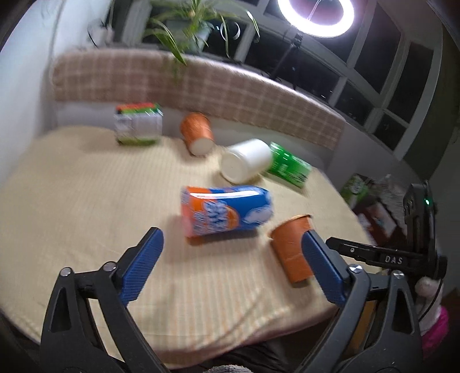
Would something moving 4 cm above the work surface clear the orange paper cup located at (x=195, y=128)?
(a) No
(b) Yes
(a) No
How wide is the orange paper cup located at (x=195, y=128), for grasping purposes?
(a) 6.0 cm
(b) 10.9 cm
(a) 6.0 cm
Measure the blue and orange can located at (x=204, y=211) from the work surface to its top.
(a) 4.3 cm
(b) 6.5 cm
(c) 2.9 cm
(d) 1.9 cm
(b) 6.5 cm
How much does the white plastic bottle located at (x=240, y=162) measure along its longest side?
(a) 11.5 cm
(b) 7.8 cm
(a) 11.5 cm
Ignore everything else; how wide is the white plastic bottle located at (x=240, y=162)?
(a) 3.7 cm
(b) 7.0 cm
(b) 7.0 cm
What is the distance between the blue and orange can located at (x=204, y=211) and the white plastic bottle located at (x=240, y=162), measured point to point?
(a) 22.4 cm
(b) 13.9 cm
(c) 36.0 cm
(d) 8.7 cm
(b) 13.9 cm
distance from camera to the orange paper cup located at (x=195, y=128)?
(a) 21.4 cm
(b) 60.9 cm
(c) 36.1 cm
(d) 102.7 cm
(c) 36.1 cm
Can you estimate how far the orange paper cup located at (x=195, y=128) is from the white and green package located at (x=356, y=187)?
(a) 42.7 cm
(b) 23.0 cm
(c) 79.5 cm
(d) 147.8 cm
(c) 79.5 cm
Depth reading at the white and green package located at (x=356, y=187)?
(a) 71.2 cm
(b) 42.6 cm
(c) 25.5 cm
(a) 71.2 cm
